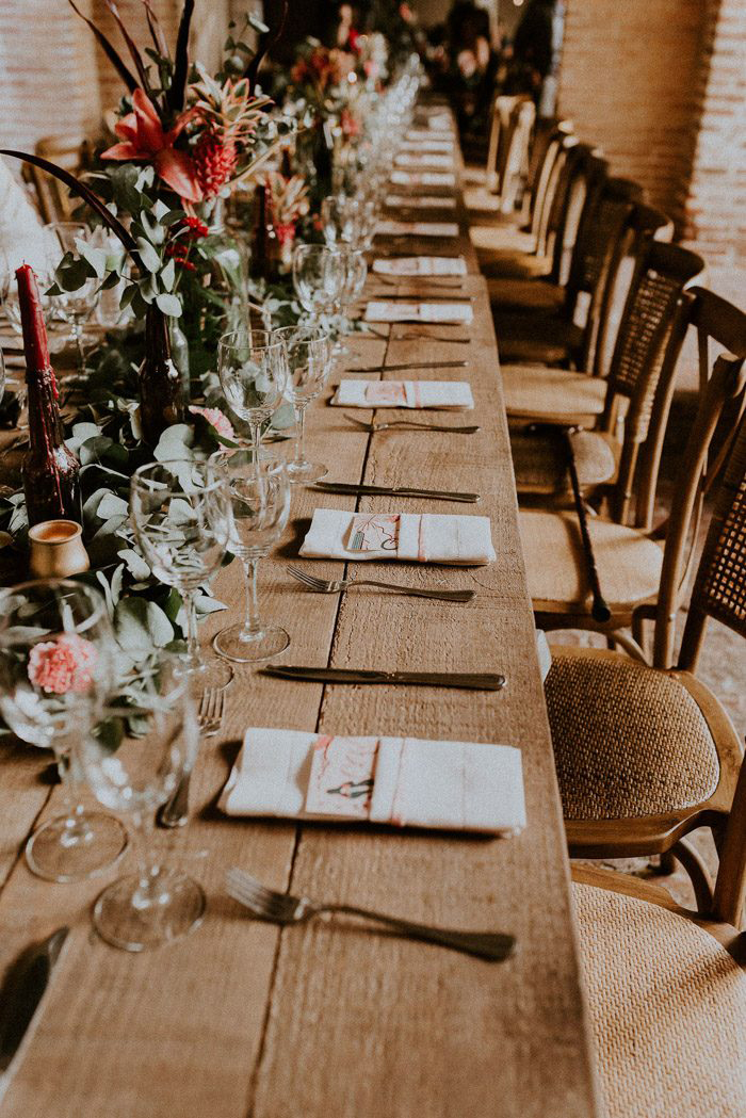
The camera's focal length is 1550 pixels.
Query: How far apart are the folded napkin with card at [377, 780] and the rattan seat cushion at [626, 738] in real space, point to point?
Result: 56.3 cm
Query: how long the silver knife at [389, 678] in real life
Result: 20.0 cm
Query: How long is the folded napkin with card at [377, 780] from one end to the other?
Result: 22.1 cm
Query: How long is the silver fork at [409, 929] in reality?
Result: 20.2 cm
